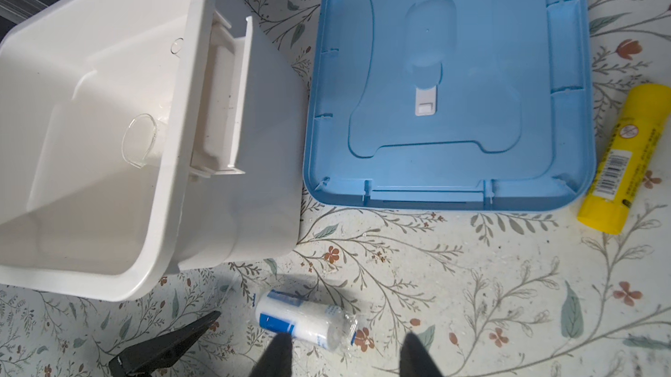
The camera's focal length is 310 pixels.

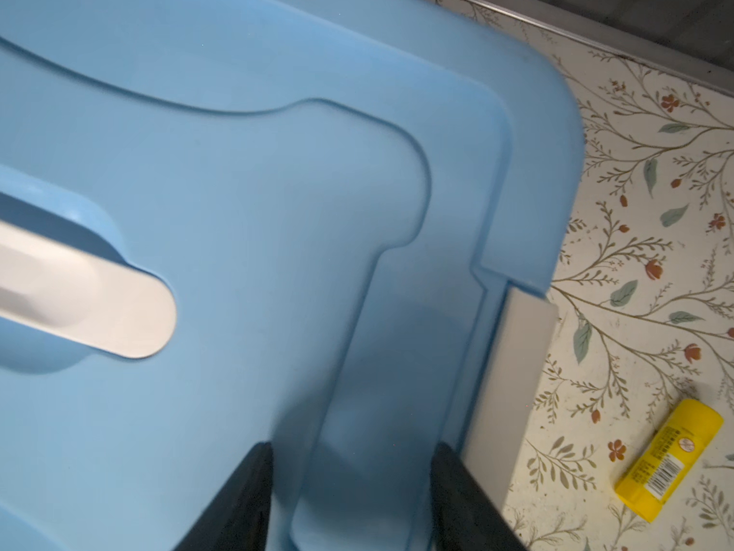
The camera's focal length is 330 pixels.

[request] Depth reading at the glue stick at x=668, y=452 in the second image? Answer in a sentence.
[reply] The glue stick at x=668, y=452 in the second image sits about 25.5 centimeters away.
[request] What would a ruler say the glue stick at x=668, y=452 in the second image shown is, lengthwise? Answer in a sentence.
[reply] I make the glue stick at x=668, y=452 in the second image shown about 9.8 centimeters.
